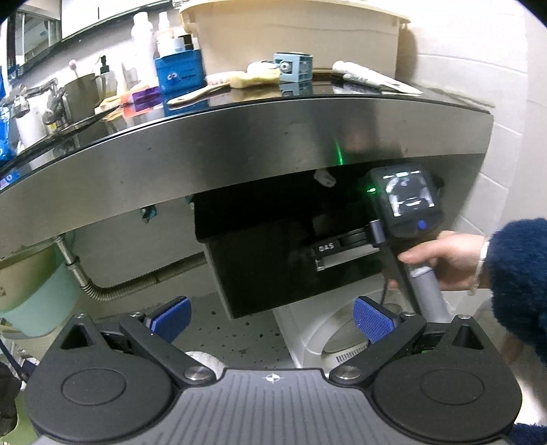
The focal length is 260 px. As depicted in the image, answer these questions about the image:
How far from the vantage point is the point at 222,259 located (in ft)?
1.189

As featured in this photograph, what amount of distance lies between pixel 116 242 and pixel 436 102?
0.880 meters

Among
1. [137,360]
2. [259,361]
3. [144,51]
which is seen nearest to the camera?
[137,360]

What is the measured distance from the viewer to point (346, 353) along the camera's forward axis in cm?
60.7

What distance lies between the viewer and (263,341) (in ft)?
2.745

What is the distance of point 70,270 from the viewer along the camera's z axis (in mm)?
461

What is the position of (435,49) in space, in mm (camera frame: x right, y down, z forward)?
(310, -363, 312)

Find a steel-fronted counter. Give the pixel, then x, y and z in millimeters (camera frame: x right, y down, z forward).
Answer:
[239, 136], at (-29, -84, 198)

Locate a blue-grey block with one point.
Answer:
[293,67]

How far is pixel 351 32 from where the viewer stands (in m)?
0.324

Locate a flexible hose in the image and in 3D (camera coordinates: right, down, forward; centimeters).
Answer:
(136, 284), at (-36.8, 12.4, 60.2)

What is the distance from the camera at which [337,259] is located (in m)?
0.391

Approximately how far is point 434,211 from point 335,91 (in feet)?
0.527

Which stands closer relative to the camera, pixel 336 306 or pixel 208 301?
pixel 336 306

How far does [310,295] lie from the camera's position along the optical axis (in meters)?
0.461

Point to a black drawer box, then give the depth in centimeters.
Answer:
[273,263], 39.1 centimeters

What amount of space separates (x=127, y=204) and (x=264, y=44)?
32.3 cm

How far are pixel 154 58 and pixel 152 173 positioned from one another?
0.502 m

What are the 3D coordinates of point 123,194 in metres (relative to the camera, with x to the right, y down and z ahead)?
(-0.133, -0.038, 0.194)

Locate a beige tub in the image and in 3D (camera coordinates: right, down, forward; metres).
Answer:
(293, 30), at (0.032, -0.334, 0.310)

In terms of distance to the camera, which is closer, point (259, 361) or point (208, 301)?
point (259, 361)

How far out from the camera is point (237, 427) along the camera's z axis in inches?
1.64

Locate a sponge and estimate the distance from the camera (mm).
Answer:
(254,80), 260 mm
